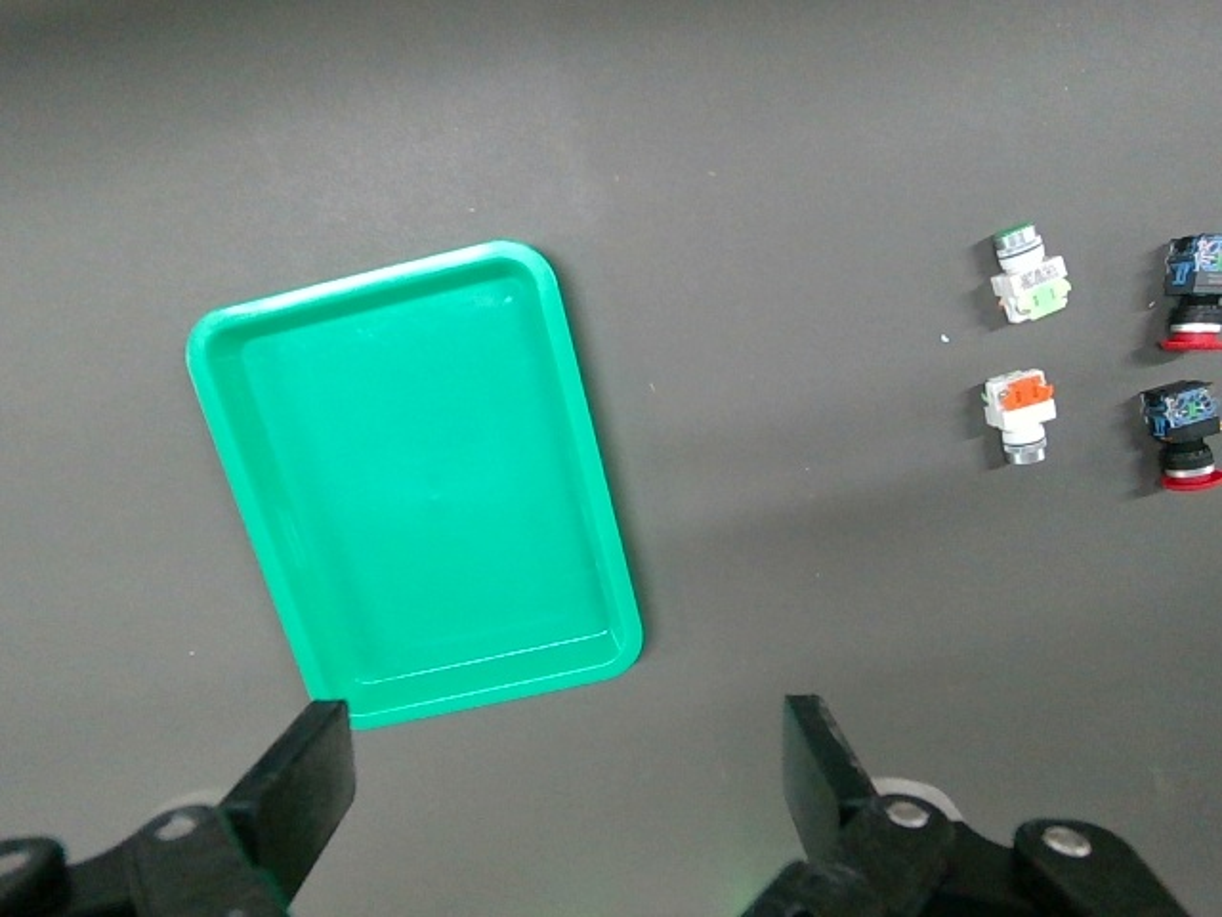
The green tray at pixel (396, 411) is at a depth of 54.4 cm.
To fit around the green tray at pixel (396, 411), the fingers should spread 25.9 cm.
